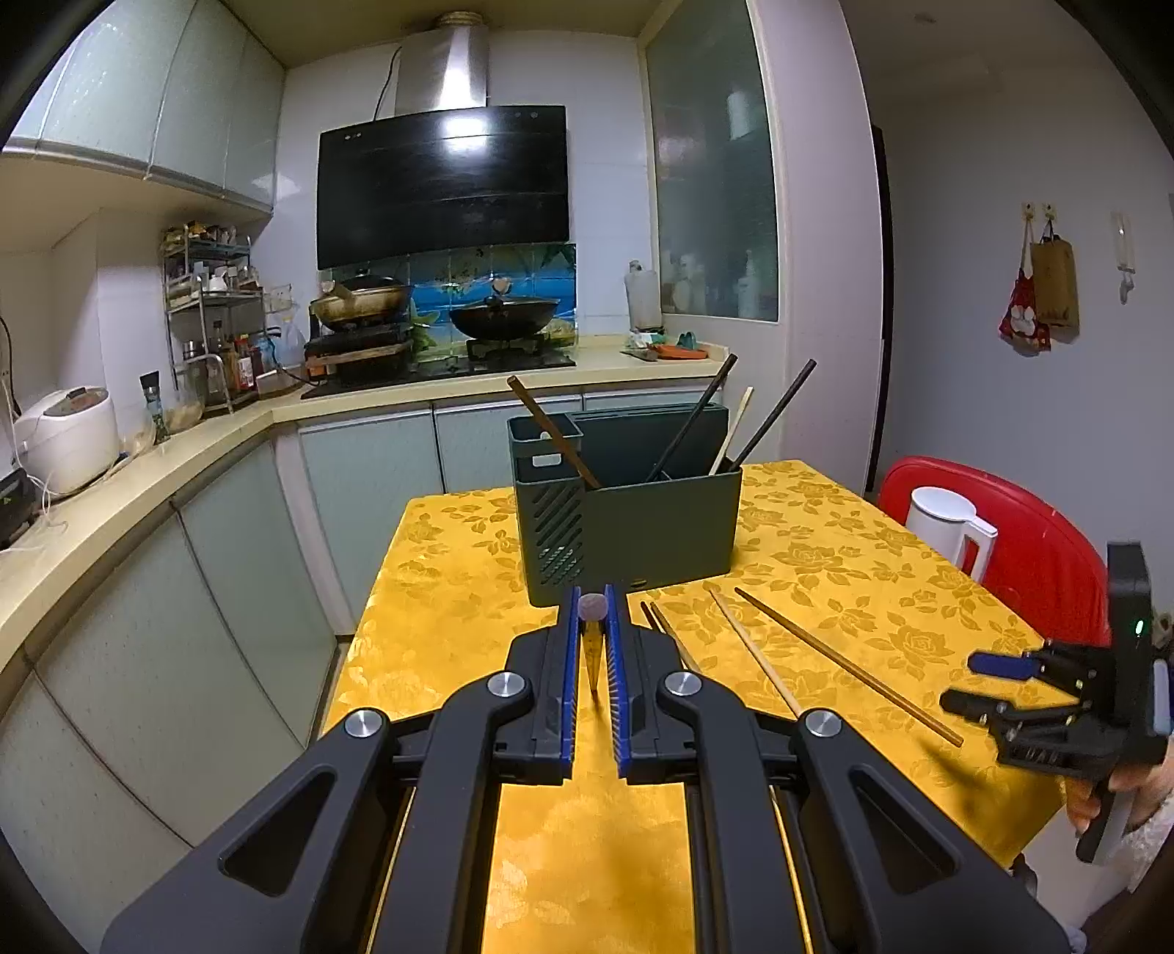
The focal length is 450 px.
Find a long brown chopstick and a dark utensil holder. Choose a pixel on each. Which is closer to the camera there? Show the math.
Long brown chopstick: at (540, 415), depth ≈ 32.0 cm
Dark utensil holder: at (637, 534), depth ≈ 40.6 cm
Comparison: 32.0 < 40.6
Closer: long brown chopstick
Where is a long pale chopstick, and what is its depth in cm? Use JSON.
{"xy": [870, 680], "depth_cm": 28.7}
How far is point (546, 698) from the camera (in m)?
0.08
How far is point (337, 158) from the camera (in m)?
1.02
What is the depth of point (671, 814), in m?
0.21
